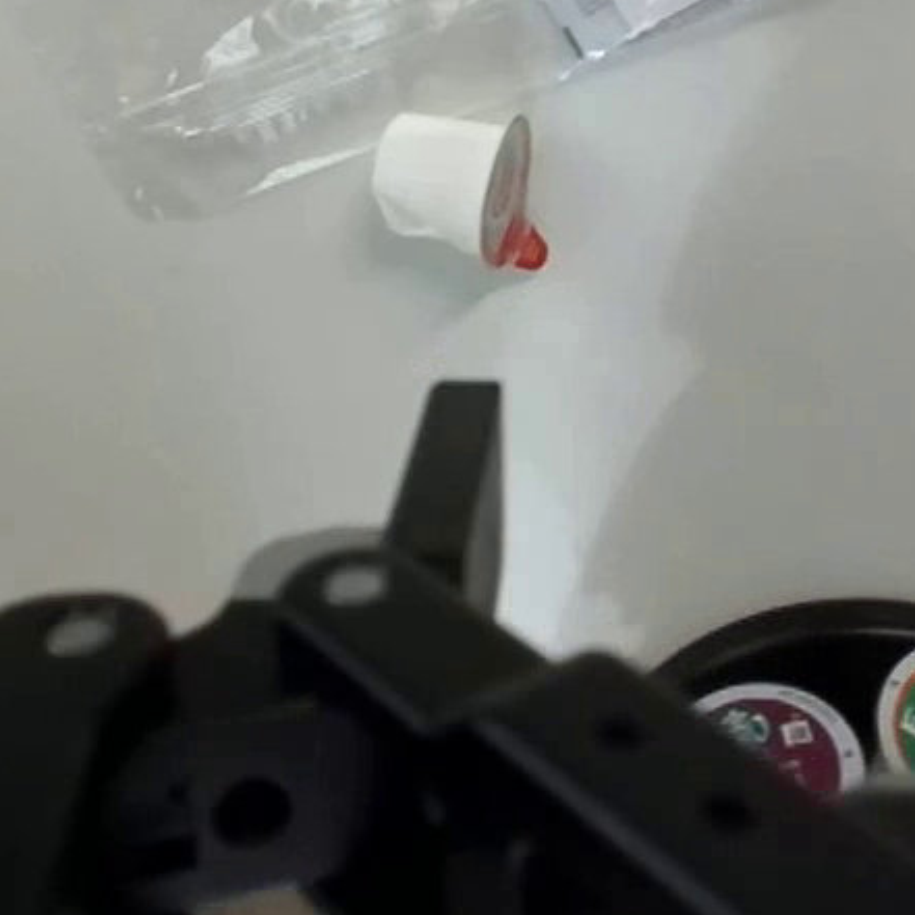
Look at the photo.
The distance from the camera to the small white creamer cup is 32.6 cm.
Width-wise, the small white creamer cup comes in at 3.5 cm.
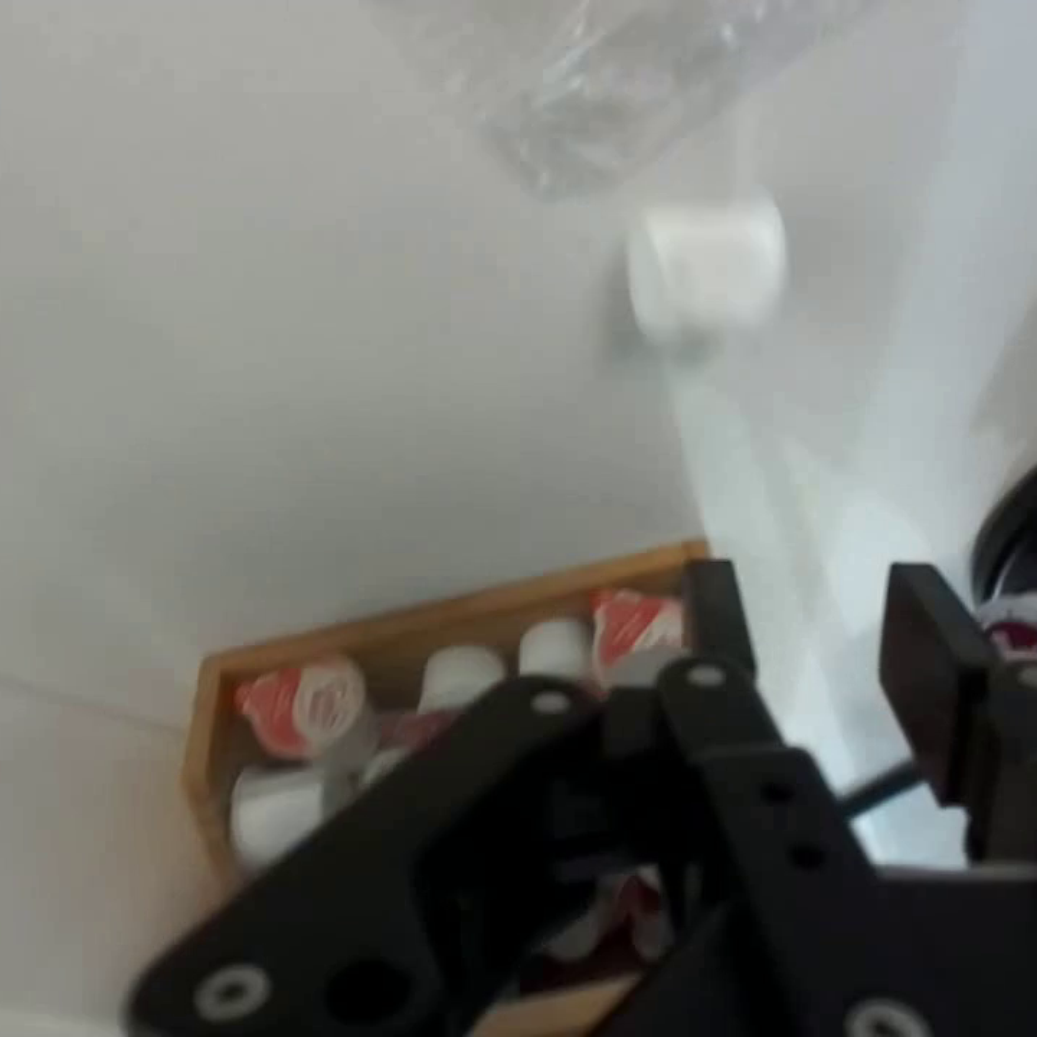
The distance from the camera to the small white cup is 26.0 cm.
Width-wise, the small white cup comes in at 4.0 cm.
